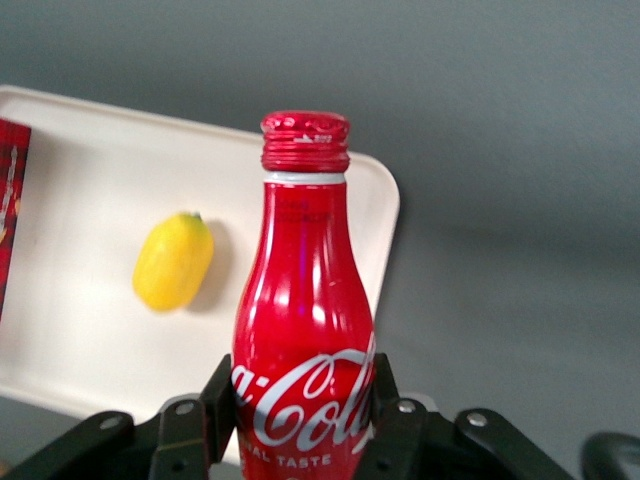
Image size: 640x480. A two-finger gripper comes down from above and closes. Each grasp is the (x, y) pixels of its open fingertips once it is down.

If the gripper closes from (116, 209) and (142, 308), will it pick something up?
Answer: No

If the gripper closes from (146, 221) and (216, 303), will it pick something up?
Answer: Yes

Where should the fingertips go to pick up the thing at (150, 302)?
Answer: [[168, 212], [191, 314]]

